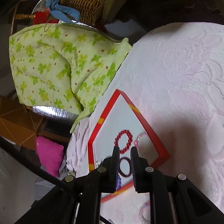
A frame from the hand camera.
Judging by eye, the lid @ (155, 138) is 6 inches from the camera.
Looking through the camera, the spot at (141, 196) is about 6 inches away.
The Euclidean distance from the spot at (141, 196) to the lid @ (155, 138) measures 5 inches.
The spot at (133, 198) appears at a camera distance of 6 inches.
The range from the camera to the spot at (45, 94) is 34 inches.
A string stretched from the spot at (99, 123) to the spot at (133, 198) would measure 11 inches.
Checking the spot at (123, 153) against the spot at (99, 123), the one with less depth is the spot at (123, 153).
Looking at the spot at (127, 145) and the spot at (189, 126), the one further back is the spot at (127, 145).
